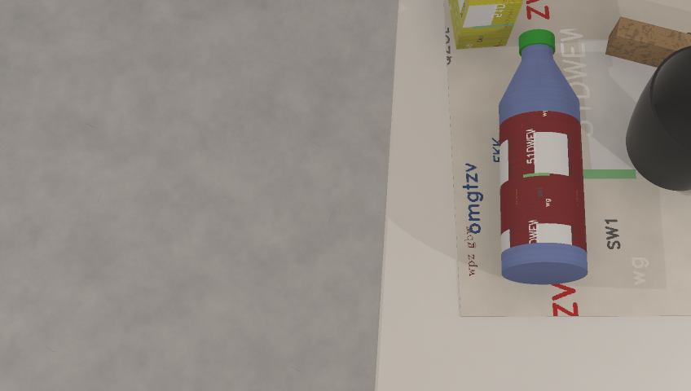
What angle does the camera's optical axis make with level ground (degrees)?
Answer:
70°
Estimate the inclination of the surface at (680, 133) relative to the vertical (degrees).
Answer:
90°
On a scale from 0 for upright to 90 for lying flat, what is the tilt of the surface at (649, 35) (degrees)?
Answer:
90°
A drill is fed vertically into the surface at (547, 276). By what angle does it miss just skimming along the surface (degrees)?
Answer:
0°
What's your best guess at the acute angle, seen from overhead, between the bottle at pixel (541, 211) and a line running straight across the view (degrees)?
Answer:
88°
